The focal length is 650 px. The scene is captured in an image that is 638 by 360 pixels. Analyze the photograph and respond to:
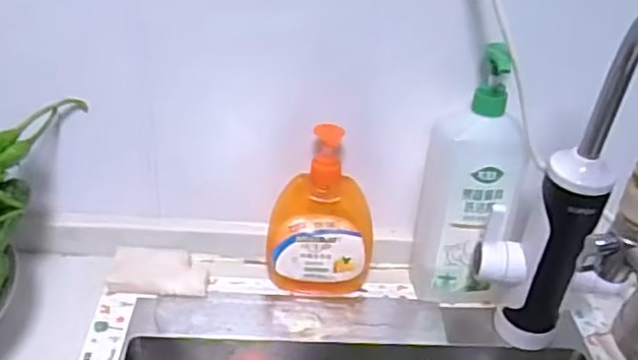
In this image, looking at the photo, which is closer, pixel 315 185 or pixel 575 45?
pixel 315 185

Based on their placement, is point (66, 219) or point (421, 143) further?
point (66, 219)

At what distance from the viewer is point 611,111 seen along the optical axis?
20.31 inches

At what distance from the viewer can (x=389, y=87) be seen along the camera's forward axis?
63.0 cm

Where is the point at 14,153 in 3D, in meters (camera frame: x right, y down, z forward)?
(-0.275, -0.024, 0.588)

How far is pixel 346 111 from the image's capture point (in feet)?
2.157

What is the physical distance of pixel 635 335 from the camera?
1.220 feet

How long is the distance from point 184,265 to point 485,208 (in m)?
0.317

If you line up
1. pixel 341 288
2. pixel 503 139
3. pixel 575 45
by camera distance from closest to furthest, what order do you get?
pixel 503 139, pixel 341 288, pixel 575 45

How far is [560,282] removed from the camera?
1.977 ft

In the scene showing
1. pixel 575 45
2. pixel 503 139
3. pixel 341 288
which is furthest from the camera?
pixel 575 45

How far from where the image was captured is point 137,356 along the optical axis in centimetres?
64.3

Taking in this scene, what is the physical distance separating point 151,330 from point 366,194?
255 mm

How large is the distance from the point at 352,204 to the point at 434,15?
19.9 centimetres

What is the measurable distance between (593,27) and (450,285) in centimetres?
34.2

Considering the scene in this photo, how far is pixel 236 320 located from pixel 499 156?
30.4 centimetres

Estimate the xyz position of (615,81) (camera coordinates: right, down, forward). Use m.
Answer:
(0.229, -0.076, 0.503)

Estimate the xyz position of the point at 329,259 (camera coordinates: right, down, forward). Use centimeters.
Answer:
(1.1, 8.2, 66.7)

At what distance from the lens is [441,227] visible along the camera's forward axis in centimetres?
64.2

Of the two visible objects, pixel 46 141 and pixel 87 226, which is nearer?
pixel 46 141

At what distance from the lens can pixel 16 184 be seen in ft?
2.003

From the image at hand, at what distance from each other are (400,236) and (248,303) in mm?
180

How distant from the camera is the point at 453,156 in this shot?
612 mm
